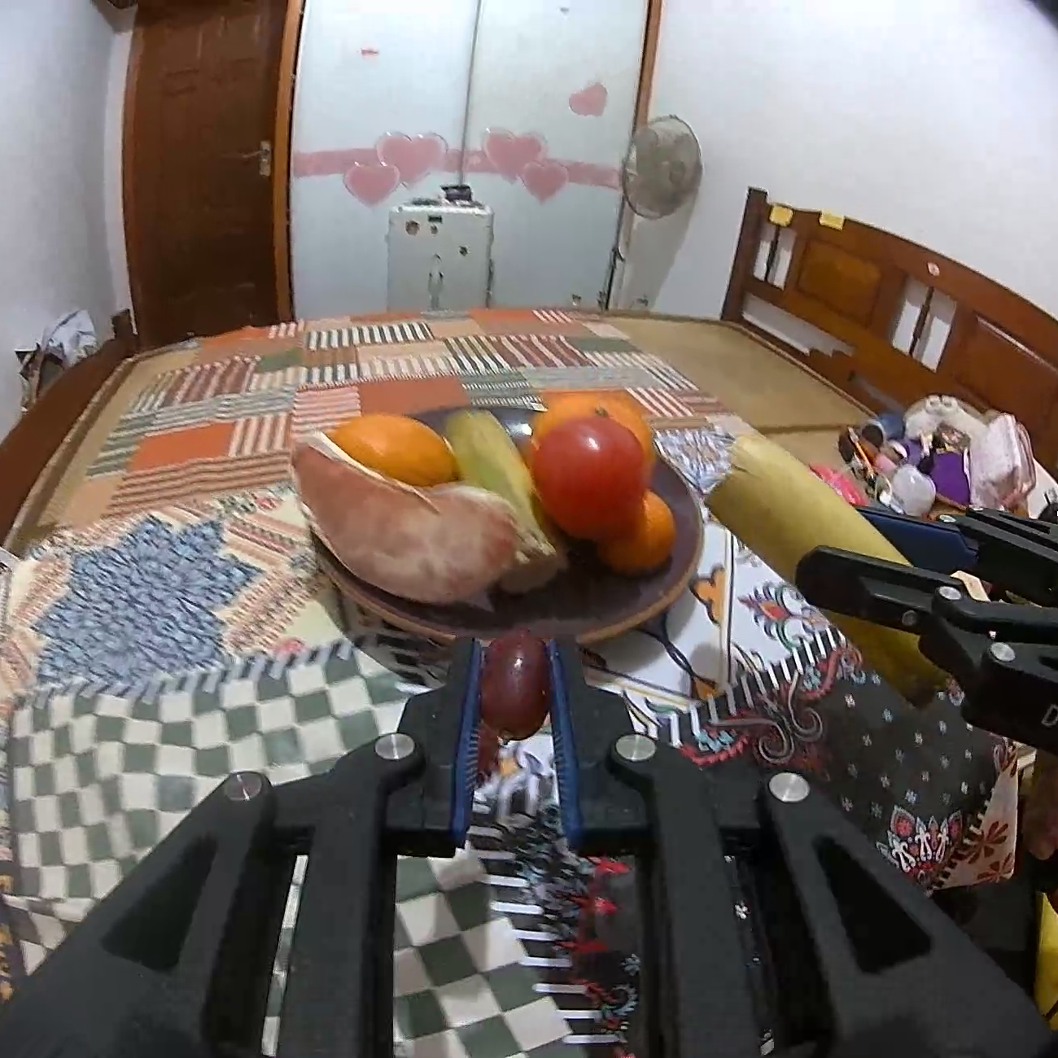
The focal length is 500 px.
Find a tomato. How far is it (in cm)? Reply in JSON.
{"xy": [587, 468], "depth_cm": 18.1}
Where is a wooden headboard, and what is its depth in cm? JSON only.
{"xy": [925, 325], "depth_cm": 90.7}
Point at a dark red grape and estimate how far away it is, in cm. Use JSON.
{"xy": [514, 674], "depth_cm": 11.5}
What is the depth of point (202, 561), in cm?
22.4
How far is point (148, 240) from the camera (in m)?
1.71
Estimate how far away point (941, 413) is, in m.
0.76
